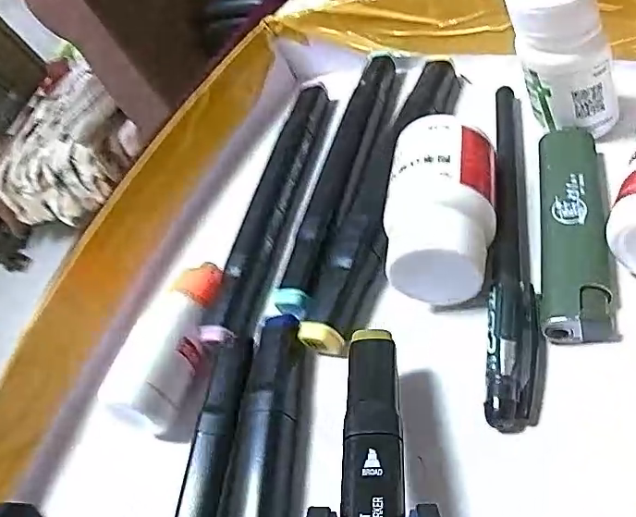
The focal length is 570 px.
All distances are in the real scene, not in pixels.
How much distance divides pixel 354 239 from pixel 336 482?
0.081 meters

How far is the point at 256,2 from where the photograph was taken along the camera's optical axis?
1.215 metres

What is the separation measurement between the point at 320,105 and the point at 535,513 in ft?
0.667

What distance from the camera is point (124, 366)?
0.189 m

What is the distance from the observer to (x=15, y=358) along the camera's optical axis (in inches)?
8.29

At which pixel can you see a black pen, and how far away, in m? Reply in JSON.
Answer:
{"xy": [512, 256], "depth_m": 0.163}

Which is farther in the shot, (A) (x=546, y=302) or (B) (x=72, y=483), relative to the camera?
(B) (x=72, y=483)

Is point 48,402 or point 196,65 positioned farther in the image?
point 196,65

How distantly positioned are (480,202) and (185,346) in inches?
4.32

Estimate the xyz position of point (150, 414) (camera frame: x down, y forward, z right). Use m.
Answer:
(0.051, 0.181, -0.057)

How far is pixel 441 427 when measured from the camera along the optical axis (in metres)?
0.148

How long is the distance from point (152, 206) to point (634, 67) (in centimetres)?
21.5

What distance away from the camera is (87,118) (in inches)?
59.65

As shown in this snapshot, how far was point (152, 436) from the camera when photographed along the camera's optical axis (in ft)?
0.652

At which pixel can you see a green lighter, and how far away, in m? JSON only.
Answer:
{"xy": [577, 238], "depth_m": 0.151}

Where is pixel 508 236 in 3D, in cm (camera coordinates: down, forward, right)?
(-0.8, 16.8, 5.8)

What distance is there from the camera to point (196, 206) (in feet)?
0.891

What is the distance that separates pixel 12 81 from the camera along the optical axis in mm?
2843

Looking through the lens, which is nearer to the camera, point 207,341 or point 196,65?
point 207,341
